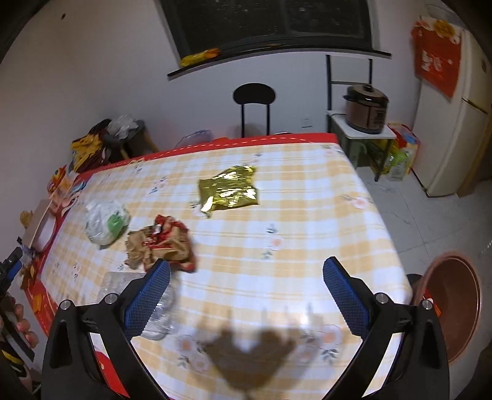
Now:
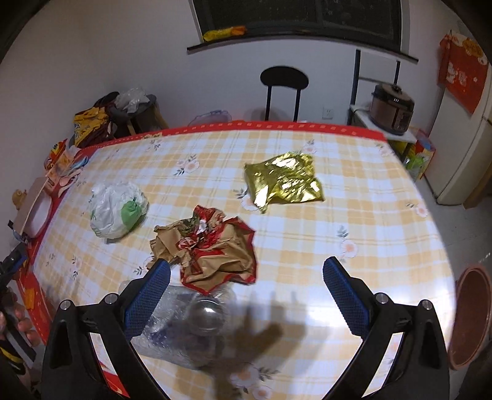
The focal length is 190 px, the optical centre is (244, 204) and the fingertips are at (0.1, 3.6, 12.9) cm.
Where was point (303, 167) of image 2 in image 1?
[245, 177]
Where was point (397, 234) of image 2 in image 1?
[330, 227]
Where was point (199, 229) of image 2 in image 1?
[156, 231]
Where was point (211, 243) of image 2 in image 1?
[162, 240]
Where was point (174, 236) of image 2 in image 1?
[141, 237]
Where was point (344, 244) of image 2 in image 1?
[273, 239]
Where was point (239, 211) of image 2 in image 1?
[191, 218]
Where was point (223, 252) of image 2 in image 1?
[171, 246]
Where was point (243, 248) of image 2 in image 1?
[183, 243]
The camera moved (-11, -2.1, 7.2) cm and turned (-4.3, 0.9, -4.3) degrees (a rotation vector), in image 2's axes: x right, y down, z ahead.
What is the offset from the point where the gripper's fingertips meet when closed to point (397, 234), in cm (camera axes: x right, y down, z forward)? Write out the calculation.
Same point in image 1: (330, 227)
Lens distortion: too large to triangulate
Estimated depth ~ 23.2 cm
Right of the camera ~ 25.0 cm
Down from the camera ~ 4.8 cm
From the fingertips = (right, down, depth) - fingertips = (25.0, 4.8, 23.2) - (0.1, 3.6, 12.9) = (24.9, 1.2, 10.3) cm
Between the fingers? no
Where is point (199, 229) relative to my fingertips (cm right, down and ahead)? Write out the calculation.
Same point in image 1: (156, 231)
Lens distortion: too large to triangulate
Estimated depth ~ 25.0 cm
Right of the camera ~ -6.1 cm
Down from the camera ~ 3.3 cm
From the fingertips = (right, down, depth) - fingertips = (-6.1, 3.3, 25.0) - (0.1, 3.6, 12.9) = (-6.2, -0.3, 12.1) cm
Between the fingers? no
